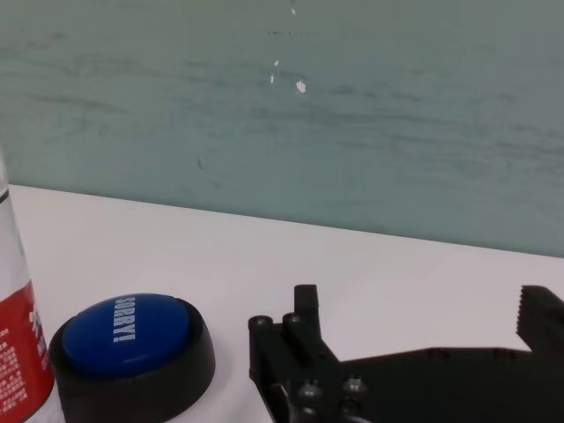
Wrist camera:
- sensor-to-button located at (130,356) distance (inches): 10.1
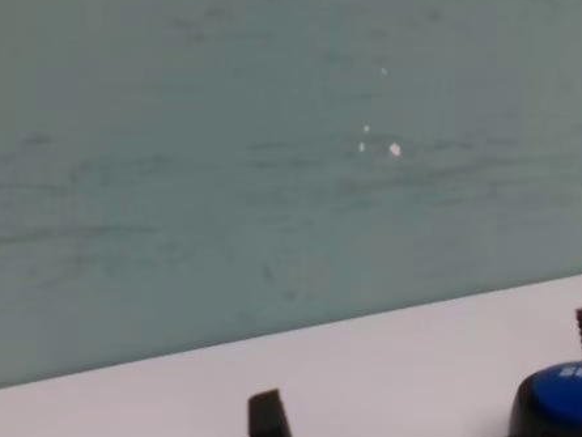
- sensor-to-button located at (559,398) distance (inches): 14.5
